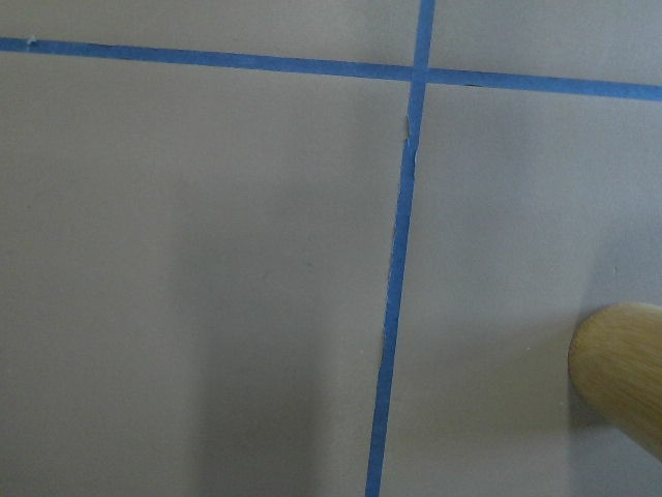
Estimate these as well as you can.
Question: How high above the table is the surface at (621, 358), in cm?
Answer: 6.1 cm

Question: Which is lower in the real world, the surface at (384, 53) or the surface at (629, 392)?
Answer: The surface at (384, 53)

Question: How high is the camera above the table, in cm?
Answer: 33.6 cm

